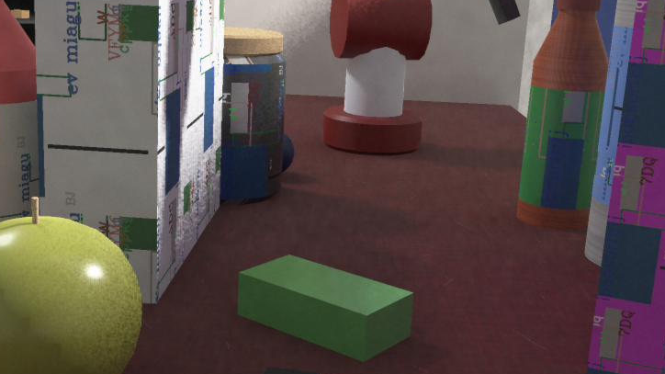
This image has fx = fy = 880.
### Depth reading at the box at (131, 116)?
43.7 cm

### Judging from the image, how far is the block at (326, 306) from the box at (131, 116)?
13.6 cm

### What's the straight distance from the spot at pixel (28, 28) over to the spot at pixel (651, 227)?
215.3 cm

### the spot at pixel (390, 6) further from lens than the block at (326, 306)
yes

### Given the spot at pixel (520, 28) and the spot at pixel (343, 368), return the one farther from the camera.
the spot at pixel (520, 28)

